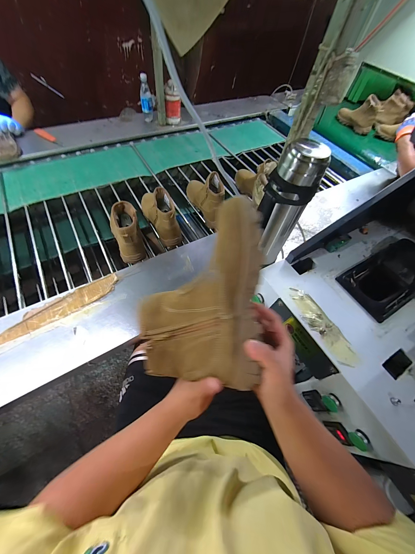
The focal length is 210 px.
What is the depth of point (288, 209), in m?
0.549
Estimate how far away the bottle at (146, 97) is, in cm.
121.8
